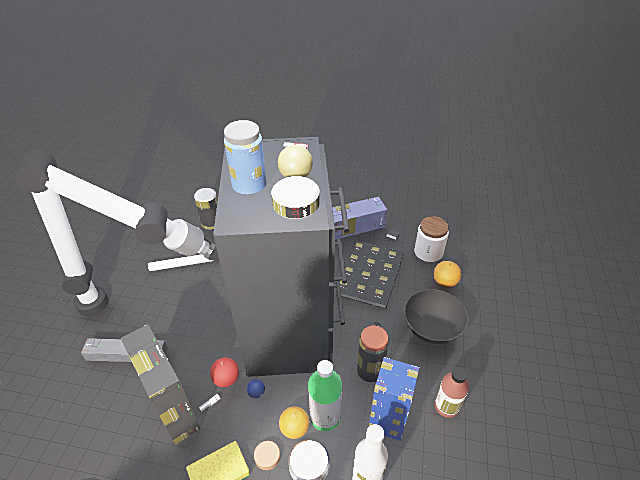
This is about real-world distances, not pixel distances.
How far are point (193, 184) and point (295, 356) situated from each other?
32.99 inches

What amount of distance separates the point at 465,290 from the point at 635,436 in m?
0.497

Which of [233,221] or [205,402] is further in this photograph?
[205,402]

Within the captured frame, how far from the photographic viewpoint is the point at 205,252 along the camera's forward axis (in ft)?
3.746

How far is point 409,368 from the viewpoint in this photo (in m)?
0.944

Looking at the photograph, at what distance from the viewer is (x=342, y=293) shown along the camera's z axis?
130.6 cm

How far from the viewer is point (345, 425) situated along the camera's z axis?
3.471 feet

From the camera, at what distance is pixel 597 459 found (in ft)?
3.287

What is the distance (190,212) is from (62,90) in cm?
112.8

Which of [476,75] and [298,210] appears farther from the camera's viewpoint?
[476,75]

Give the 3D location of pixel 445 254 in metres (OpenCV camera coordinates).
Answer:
(0.377, 0.044, 1.424)

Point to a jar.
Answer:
(371,352)

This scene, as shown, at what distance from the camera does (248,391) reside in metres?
1.083

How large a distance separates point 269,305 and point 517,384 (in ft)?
2.072

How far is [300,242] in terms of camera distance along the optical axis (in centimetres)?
83.1

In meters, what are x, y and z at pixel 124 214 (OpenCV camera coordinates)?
(-0.410, -0.054, 0.996)

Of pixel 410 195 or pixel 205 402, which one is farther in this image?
pixel 410 195

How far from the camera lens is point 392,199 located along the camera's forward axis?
1605 millimetres
